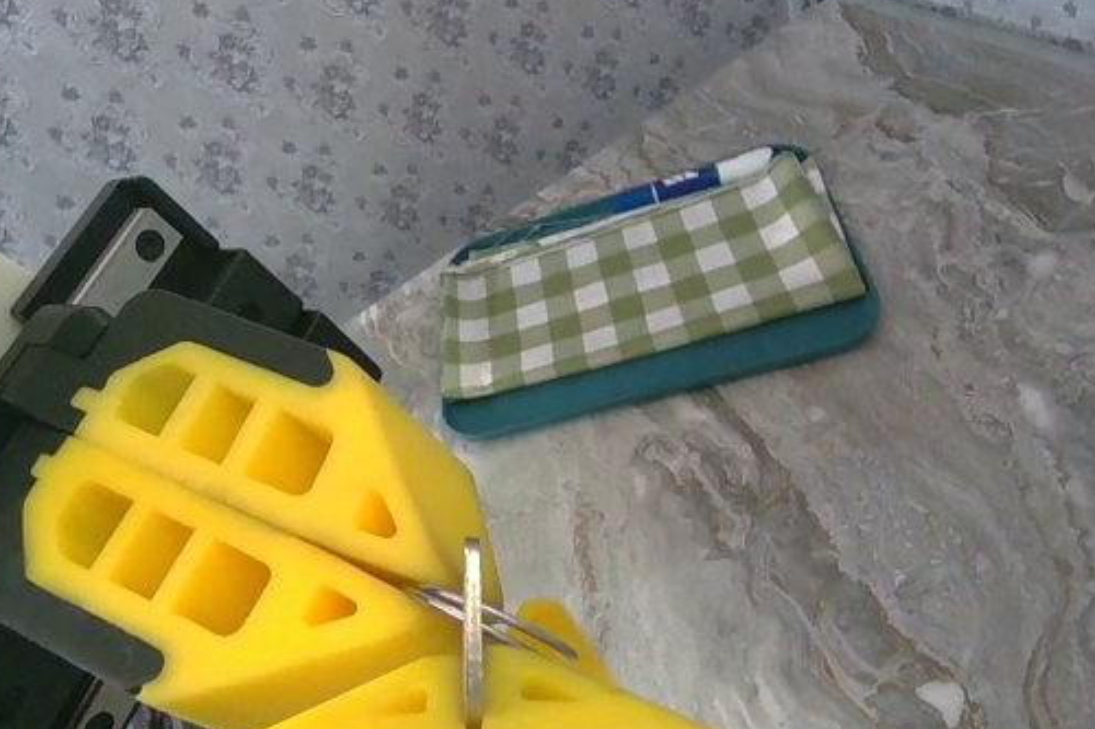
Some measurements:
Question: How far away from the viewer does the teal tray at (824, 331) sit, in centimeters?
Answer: Maybe 55.0 centimeters.

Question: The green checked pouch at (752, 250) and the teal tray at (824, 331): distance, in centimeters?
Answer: 9.6 centimeters

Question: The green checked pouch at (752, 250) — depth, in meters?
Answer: Around 0.620 meters.

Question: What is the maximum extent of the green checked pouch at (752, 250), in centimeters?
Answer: About 30.3 centimeters, I think.

